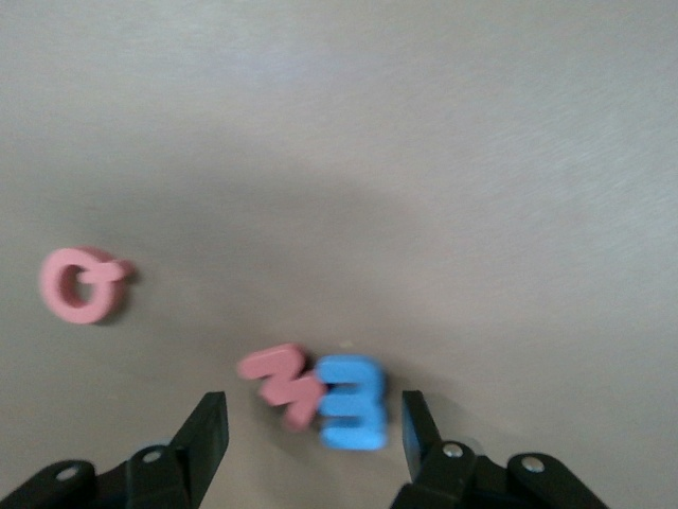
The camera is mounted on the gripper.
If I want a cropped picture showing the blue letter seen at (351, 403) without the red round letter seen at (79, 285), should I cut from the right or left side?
Left.
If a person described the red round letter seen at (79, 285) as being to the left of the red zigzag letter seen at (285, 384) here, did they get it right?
Yes.
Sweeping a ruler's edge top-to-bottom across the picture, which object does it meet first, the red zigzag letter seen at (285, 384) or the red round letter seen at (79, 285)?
The red round letter.
